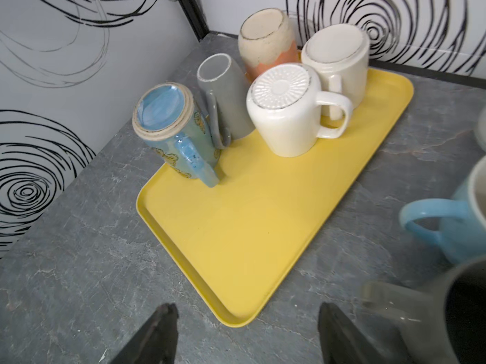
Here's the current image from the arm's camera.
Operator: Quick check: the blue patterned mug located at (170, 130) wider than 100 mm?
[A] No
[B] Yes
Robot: A
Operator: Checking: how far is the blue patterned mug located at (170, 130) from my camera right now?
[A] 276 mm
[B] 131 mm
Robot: A
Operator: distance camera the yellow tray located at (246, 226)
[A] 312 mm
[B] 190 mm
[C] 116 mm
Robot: A
